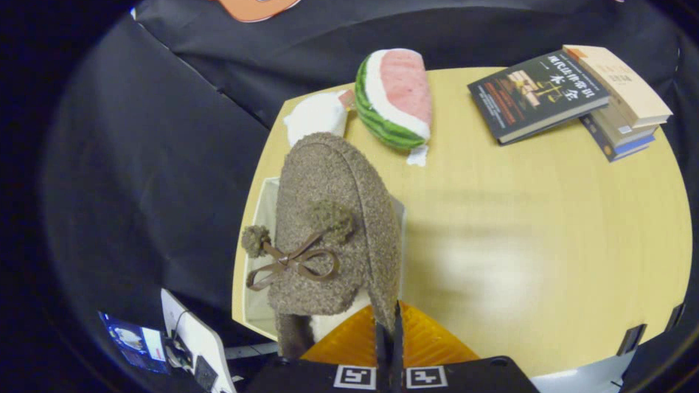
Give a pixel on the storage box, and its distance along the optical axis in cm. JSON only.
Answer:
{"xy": [259, 298], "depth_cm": 32.5}

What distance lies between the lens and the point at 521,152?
353mm

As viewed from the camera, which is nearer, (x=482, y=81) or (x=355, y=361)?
(x=355, y=361)

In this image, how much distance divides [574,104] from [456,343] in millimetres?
450

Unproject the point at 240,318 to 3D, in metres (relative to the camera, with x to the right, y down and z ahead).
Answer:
(-0.325, 0.375, 0.525)

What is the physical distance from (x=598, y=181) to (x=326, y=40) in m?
0.814

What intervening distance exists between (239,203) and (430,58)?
1.015 meters

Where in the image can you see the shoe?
(331,225)

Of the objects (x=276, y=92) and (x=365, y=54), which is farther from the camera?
(x=276, y=92)

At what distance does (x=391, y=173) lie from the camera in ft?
1.517

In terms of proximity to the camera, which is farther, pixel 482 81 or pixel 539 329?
pixel 482 81

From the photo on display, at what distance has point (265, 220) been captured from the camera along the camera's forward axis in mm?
381

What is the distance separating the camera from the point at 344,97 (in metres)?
0.504

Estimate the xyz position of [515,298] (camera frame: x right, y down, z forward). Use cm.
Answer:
(25.0, 18.6, 27.0)

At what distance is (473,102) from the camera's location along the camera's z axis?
439mm

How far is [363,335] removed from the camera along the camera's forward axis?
0.100 metres

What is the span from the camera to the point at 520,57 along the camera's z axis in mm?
444

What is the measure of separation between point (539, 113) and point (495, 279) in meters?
0.342

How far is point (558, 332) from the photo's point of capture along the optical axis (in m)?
0.200
